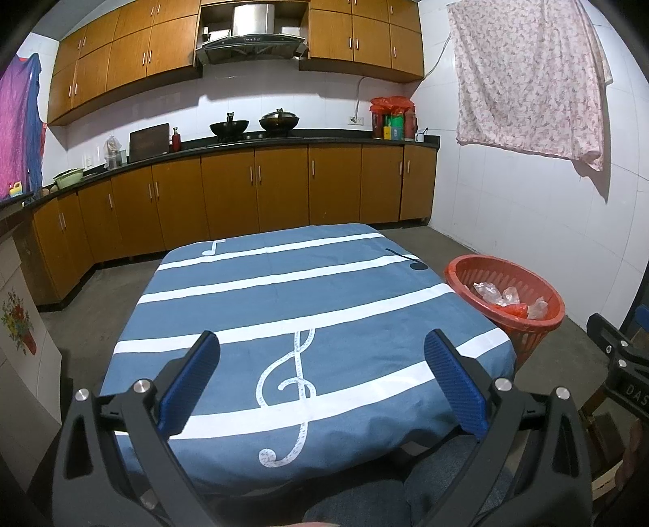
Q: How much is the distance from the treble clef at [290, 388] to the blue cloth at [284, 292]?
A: I get 18.5 cm.
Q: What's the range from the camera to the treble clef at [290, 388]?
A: Somewhere near 22.9 cm.
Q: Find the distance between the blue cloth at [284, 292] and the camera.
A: Roughly 39.2 cm from the viewpoint.
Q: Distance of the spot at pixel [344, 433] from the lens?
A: Depth: 18.5 cm.
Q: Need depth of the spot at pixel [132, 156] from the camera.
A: 155.7 cm.
